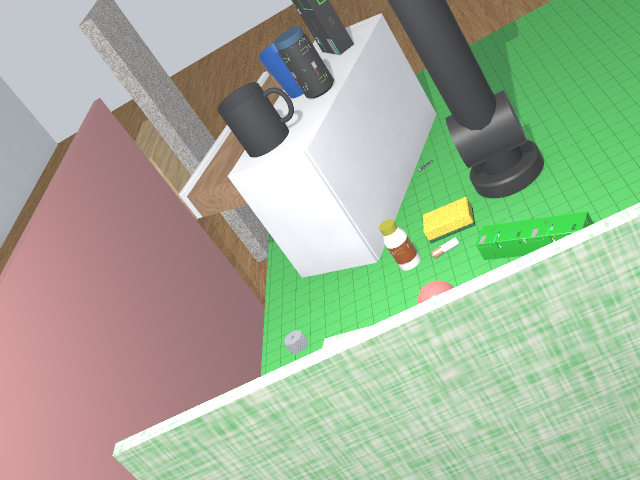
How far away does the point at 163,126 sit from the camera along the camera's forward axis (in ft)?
9.13

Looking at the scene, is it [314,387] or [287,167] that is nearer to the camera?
[314,387]

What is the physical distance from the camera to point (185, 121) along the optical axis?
2.93 m

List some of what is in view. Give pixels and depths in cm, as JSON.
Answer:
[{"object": "mug", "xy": [255, 118], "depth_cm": 143.5}, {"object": "sponge", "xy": [448, 220], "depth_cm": 143.9}]

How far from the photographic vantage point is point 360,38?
1672 mm

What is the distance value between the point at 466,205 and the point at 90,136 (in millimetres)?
985

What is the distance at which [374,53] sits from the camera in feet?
5.43

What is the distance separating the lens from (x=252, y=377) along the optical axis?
217.2cm

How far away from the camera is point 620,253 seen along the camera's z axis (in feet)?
2.70

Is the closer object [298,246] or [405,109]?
[298,246]

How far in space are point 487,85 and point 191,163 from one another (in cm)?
166.4

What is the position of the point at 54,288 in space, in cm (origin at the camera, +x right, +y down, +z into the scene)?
(-50.8, 9.3, 154.3)

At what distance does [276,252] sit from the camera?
1.75m

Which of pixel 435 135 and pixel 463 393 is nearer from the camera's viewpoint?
pixel 463 393

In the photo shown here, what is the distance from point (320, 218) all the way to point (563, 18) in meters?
0.83

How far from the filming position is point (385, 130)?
64.17 inches

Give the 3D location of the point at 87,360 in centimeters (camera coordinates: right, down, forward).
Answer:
(-44.3, 22.9, 153.4)

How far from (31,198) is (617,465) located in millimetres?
5078
